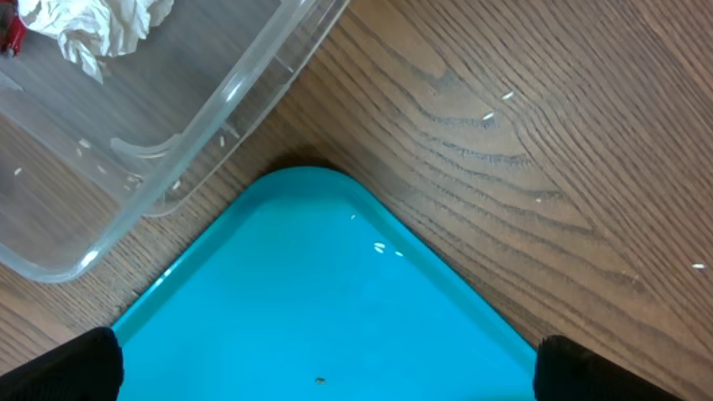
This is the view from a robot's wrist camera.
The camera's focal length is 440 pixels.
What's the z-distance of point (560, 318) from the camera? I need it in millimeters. 286
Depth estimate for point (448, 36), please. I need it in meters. 0.24
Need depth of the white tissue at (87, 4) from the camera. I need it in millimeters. 182
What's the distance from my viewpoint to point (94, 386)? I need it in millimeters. 83
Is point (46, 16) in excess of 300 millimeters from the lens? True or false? False
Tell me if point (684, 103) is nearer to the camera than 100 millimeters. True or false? False
